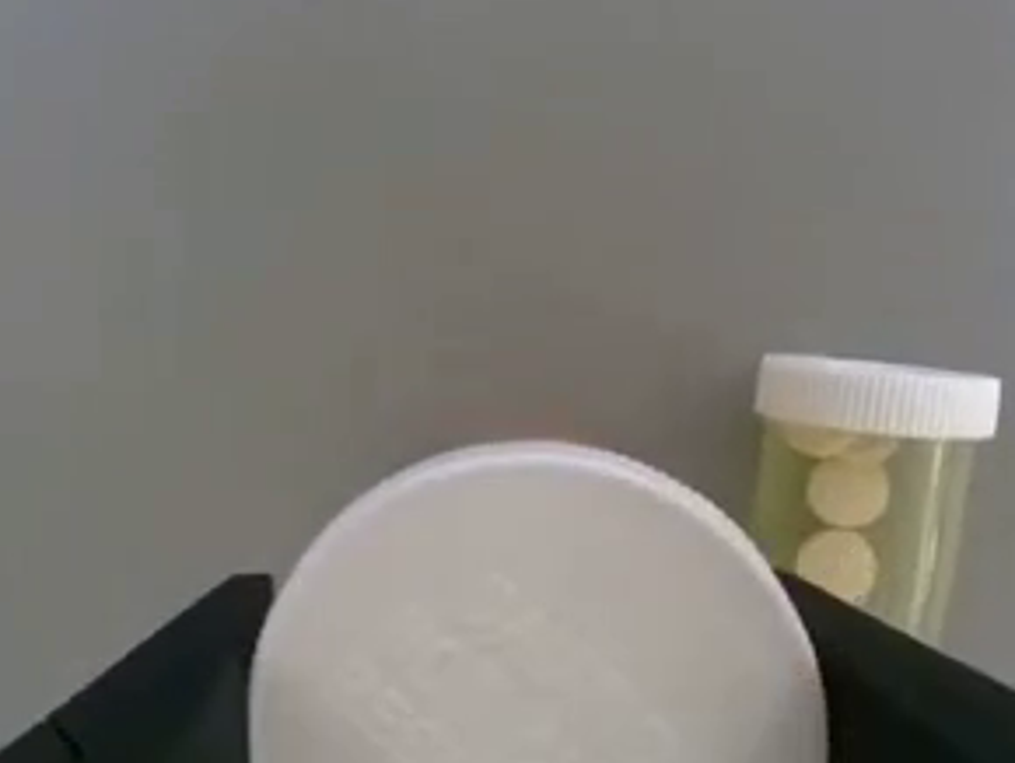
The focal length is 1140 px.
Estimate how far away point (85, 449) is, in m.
0.15
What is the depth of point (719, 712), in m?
0.08
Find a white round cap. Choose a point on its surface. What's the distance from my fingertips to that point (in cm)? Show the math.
Where the fingertips would meet: at (537, 641), depth: about 10.9 cm
White round cap: at (540, 694), depth: about 8.3 cm
Forward = object depth - fingertip depth = 8.3 - 10.9 = -2.6 cm
Right of the fingertips: about -0.2 cm
Down from the fingertips: about 0.0 cm
Total distance = sqrt(forward^2 + right^2 + down^2) = sqrt((-2.6)^2 + (-0.2)^2 + 0.0^2) = 2.6 cm
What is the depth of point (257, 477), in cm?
15.3
